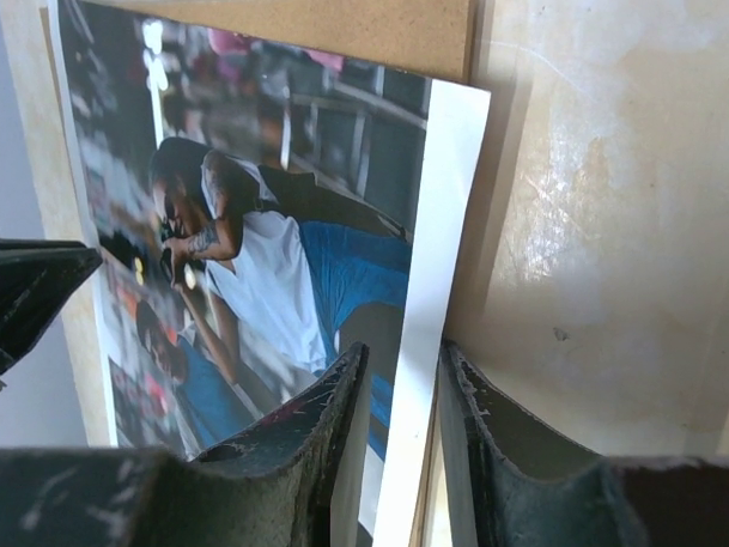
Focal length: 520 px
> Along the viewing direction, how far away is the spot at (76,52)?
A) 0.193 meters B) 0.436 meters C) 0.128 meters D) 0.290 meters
D) 0.290 meters
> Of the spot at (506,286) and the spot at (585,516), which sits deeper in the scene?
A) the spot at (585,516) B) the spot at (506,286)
B) the spot at (506,286)
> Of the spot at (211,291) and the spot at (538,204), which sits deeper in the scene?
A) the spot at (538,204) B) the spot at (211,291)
B) the spot at (211,291)
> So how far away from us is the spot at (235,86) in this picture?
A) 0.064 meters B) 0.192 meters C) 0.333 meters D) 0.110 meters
B) 0.192 meters
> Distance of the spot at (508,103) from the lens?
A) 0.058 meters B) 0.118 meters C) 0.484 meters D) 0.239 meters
B) 0.118 meters
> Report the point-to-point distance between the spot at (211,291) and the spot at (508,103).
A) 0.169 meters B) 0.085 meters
A) 0.169 meters
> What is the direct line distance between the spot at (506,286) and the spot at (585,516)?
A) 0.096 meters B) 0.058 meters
A) 0.096 meters
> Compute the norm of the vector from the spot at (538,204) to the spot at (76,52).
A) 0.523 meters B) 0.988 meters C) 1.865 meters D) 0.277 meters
D) 0.277 meters
